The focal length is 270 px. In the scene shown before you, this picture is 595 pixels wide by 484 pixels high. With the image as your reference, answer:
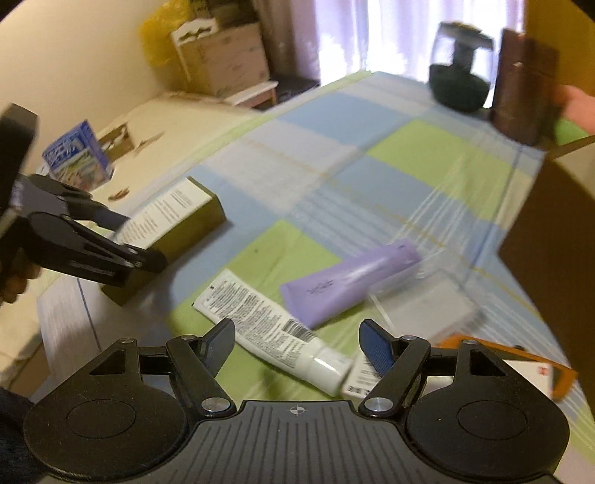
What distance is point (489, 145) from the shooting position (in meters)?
0.32

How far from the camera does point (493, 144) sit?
31.9 cm

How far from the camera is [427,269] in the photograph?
0.688 ft

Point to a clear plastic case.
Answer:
[420, 302]

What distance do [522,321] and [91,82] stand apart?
2.18 m

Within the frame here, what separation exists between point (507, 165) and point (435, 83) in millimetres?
210

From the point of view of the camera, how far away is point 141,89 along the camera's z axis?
4.810ft

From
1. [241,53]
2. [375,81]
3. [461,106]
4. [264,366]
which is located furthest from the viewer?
[241,53]

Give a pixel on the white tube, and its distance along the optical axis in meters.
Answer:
(260,320), 0.188 meters

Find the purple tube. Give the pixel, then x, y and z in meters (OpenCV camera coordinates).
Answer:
(350, 287), at (0.038, 0.020, 0.189)

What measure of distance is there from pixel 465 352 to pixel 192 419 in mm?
82

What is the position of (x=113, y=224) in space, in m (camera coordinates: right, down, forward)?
(-0.183, -0.034, 0.238)

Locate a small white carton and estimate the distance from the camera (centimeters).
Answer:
(357,380), 14.1 centimeters

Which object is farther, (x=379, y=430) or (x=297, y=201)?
(x=297, y=201)

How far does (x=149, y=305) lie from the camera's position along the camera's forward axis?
0.704ft

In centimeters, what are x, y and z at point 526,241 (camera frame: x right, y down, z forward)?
(19.1, -1.3, 17.0)

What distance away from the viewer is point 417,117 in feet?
1.21

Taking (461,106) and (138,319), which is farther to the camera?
(461,106)

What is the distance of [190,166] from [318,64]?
1625 millimetres

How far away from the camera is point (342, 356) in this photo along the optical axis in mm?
156

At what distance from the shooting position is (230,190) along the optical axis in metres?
0.29
